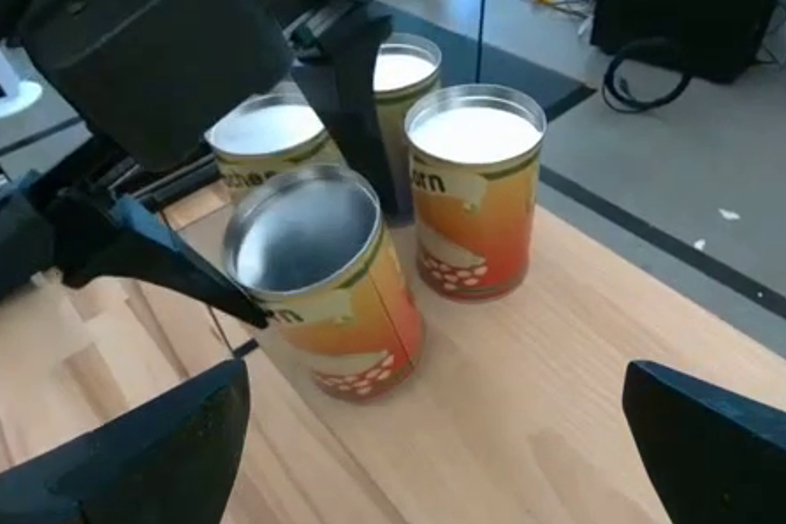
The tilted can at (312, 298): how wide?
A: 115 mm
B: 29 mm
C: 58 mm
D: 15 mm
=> C
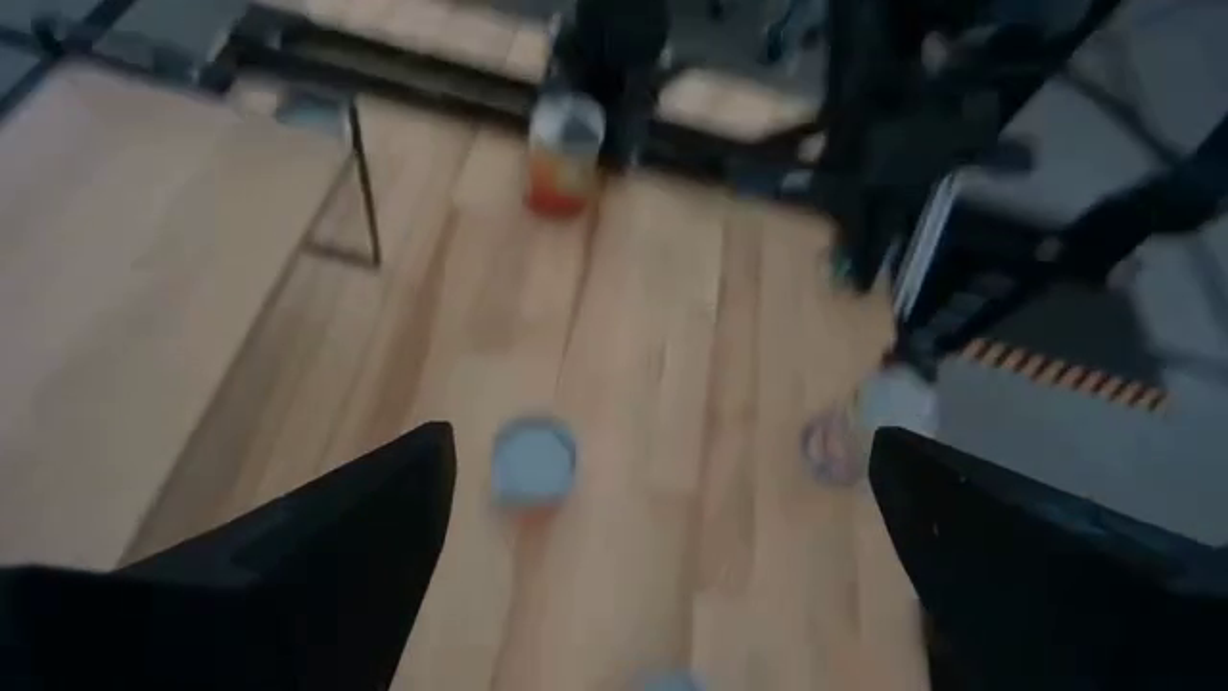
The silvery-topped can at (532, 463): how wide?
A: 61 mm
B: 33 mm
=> A
